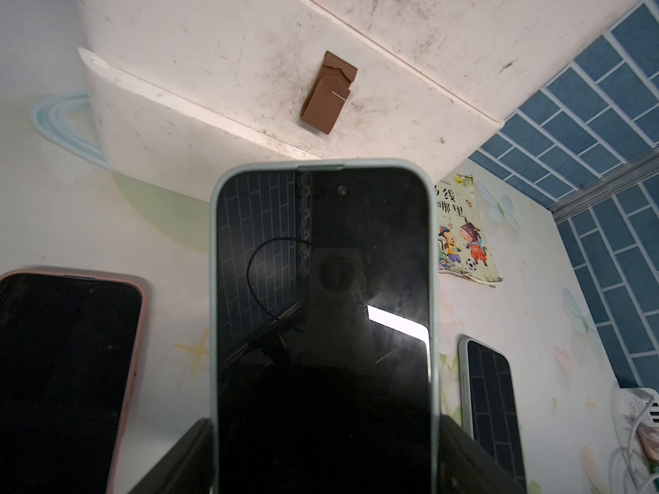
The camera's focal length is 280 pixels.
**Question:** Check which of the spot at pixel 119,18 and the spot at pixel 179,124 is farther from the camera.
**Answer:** The spot at pixel 179,124.

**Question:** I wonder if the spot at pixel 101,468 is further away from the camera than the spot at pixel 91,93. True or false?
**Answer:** False.

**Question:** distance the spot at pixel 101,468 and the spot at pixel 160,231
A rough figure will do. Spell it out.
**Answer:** Five inches.

